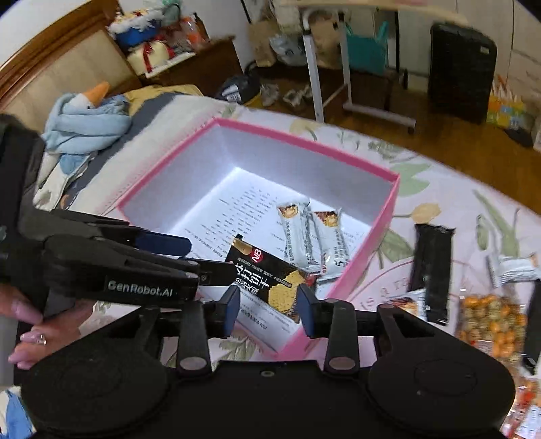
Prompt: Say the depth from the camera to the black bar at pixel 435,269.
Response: about 25.8 cm

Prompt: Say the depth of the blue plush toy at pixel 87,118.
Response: about 61.7 cm

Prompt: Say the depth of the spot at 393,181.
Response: about 23.7 cm

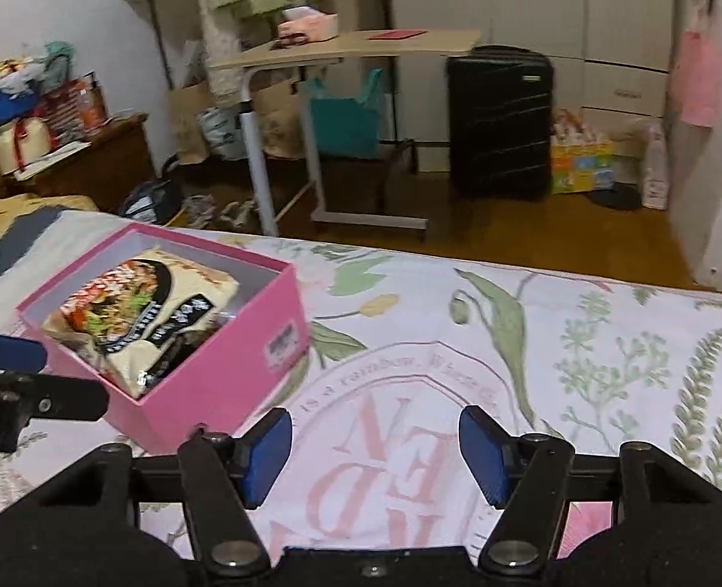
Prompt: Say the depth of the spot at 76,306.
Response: about 37.5 cm

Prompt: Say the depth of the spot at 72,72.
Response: about 129.6 cm

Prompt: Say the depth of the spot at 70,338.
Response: about 38.3 cm

